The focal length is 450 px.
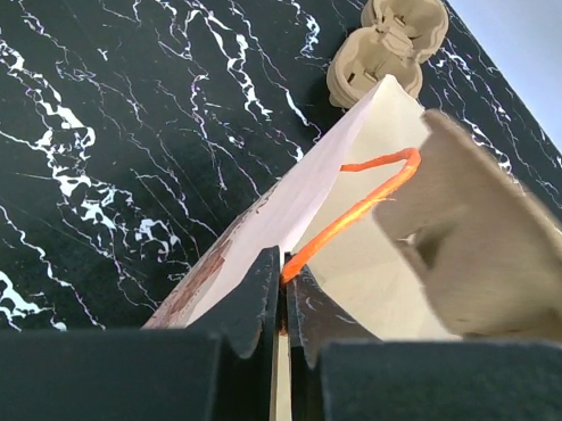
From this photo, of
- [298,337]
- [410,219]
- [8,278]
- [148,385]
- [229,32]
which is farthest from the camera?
[229,32]

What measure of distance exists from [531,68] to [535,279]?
69.8 centimetres

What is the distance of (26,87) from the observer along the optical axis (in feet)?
1.455

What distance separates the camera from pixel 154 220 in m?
0.451

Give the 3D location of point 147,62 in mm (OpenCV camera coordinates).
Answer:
(-148, -165, 493)

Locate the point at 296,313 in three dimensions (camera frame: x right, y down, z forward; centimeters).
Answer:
(0.3, 2.1, 9.1)

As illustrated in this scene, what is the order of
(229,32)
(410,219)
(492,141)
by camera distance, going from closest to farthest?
(410,219)
(229,32)
(492,141)

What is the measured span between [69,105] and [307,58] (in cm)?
28.7

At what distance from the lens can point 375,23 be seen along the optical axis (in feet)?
1.752

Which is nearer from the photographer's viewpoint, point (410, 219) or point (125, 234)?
point (410, 219)

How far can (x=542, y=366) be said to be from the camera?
3.2cm

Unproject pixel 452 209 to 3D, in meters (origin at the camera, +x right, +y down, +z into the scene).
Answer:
(0.061, 0.000, 0.156)

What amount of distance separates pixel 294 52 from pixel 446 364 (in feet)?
1.867

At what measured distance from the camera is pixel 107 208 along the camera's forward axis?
0.439m

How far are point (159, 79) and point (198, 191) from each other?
13.6cm

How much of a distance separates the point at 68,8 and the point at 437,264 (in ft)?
1.610

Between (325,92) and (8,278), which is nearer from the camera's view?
(8,278)

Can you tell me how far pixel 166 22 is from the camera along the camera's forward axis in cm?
51.3

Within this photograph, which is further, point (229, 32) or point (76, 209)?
point (229, 32)

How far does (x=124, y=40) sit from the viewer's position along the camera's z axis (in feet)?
1.608

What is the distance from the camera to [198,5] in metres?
0.533

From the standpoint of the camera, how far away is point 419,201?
170 mm

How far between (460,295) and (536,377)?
12.4 centimetres
